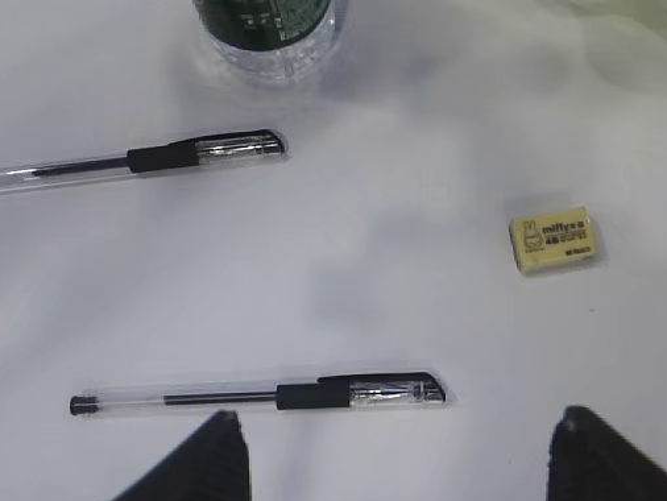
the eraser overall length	3 centimetres
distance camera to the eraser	27 centimetres
